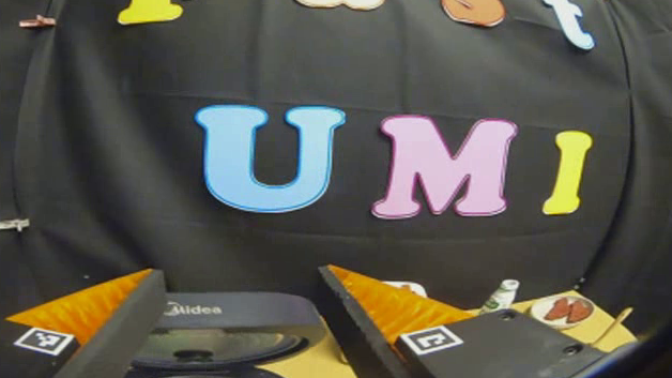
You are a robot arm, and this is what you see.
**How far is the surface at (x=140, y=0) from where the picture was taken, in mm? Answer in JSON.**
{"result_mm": 637}

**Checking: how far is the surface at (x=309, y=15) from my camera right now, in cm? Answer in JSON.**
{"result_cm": 71.8}

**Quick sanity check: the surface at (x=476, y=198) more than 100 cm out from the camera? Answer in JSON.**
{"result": false}

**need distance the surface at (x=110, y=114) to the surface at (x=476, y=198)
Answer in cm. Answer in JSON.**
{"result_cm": 92.8}

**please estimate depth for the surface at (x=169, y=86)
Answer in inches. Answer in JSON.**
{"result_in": 27.1}

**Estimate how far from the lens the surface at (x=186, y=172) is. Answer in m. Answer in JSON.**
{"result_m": 0.729}

